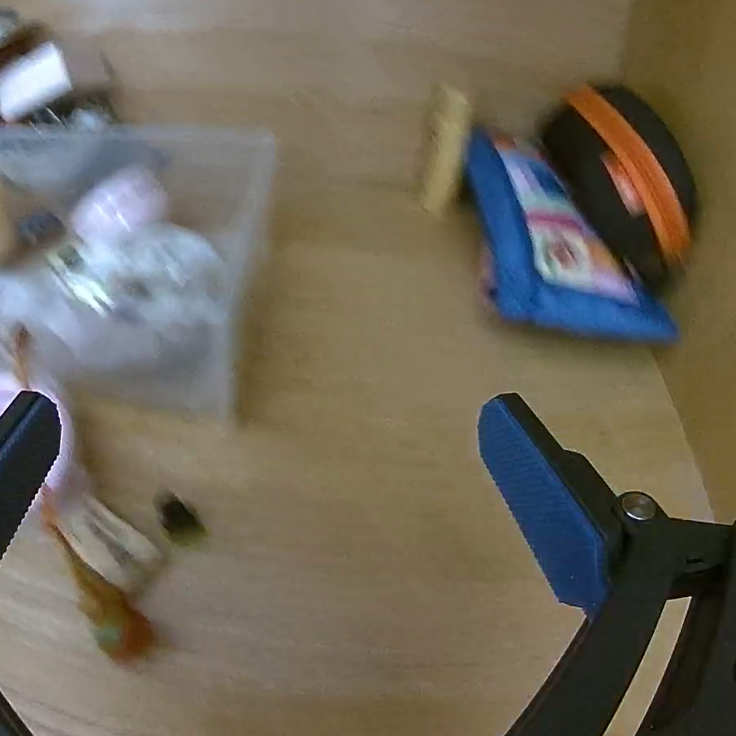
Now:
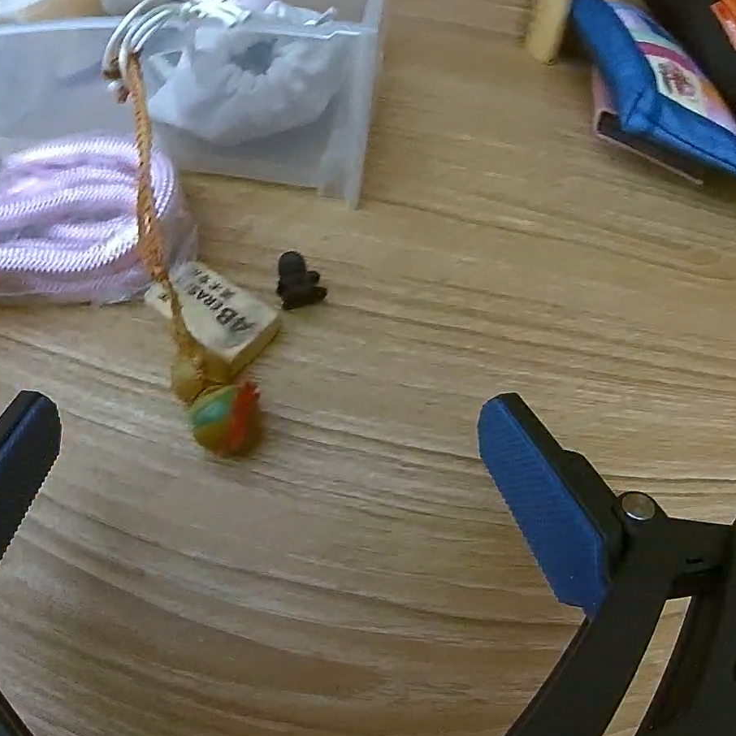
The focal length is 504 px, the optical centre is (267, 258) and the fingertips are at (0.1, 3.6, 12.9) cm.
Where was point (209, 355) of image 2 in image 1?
[105, 584]
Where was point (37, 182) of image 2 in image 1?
out of view
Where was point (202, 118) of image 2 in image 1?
[93, 347]
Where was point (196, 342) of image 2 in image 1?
[93, 572]
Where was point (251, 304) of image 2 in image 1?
[138, 541]
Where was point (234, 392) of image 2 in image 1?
[128, 617]
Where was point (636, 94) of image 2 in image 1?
[517, 277]
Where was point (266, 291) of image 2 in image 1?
[153, 524]
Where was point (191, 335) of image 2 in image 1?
[89, 566]
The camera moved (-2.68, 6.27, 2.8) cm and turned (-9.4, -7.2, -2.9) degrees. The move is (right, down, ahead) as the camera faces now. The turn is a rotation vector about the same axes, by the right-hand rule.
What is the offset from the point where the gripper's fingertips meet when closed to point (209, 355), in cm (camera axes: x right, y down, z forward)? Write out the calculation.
In image 1: (105, 584)
Lens distortion: too large to triangulate
Estimated depth ≈ 14.3 cm
Right of the camera = (x - centre x) × depth / focal length = (209 - 267) × 14.3 / 504 = -1.6 cm
Down from the camera = (y - centre y) × depth / focal length = (355 - 258) × 14.3 / 504 = 2.8 cm
From the fingertips = (right, down, depth) - fingertips = (-1.6, 2.8, 14.3) - (0.1, 3.6, 12.9) = (-1.7, -0.8, 1.4) cm
Would closing now pinch that exact spot? no
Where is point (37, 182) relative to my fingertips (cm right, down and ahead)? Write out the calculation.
In image 1: out of view, so can't triangulate
Estimated depth ≈ 19.1 cm
Right of the camera ≈ -9.5 cm
Down from the camera ≈ -3.2 cm
From the fingertips = (right, down, depth) - fingertips = (-9.5, -3.2, 19.1) - (0.1, 3.6, 12.9) = (-9.6, -6.8, 6.2) cm
Would closing now pinch that exact spot? no
